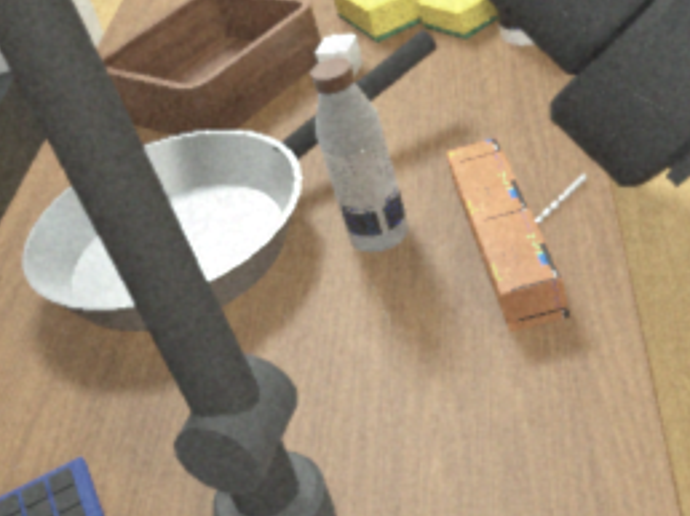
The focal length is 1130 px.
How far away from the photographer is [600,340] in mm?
748

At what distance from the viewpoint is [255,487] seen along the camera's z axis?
61.8cm

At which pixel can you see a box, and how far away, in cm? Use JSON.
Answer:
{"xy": [506, 236], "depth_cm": 80.0}

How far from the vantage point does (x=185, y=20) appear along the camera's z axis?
122.5cm

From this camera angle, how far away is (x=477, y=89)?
1.037m

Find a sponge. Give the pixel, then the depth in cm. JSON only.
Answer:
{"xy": [378, 1], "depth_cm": 114.8}

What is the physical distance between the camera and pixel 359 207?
2.809ft

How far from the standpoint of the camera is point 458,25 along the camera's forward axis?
1.112 m

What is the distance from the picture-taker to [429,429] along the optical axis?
0.724 m

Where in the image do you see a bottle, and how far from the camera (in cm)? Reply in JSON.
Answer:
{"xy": [357, 159], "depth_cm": 83.0}

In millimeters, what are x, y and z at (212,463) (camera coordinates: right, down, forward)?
(-72, 111, 617)

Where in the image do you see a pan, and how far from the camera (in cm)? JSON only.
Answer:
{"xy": [212, 204], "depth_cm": 98.7}

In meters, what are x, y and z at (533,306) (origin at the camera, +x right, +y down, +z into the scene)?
(0.124, 0.031, 0.762)

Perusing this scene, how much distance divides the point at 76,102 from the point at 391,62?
51.9 cm

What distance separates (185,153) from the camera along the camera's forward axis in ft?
3.328
